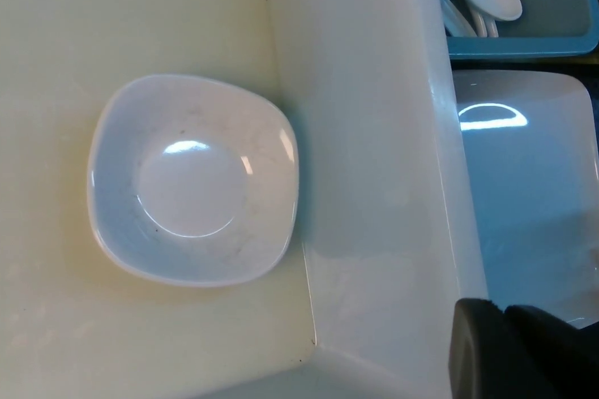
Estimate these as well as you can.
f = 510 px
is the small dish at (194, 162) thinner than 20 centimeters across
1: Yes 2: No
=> 1
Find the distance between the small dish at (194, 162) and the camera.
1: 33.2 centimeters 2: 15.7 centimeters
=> 1
